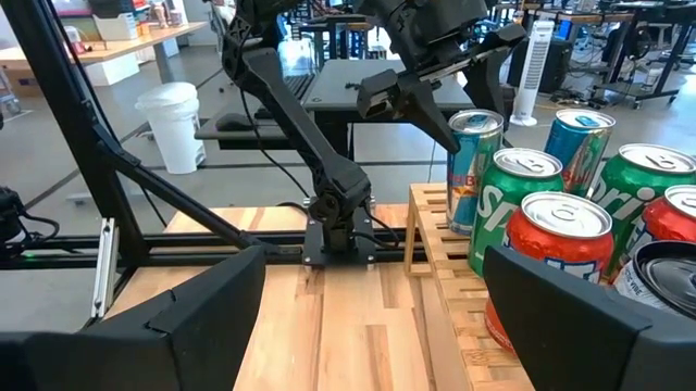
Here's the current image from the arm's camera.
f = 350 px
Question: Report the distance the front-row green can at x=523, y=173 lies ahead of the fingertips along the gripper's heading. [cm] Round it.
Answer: 17 centimeters

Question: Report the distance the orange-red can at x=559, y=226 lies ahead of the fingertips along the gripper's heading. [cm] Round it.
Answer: 10 centimeters

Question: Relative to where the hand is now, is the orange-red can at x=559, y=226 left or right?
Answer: right

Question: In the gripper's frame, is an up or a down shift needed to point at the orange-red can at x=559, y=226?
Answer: down

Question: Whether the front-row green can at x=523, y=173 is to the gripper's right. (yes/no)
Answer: yes

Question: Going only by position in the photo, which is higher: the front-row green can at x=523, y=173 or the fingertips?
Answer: the front-row green can at x=523, y=173

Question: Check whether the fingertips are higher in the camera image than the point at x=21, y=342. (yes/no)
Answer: yes

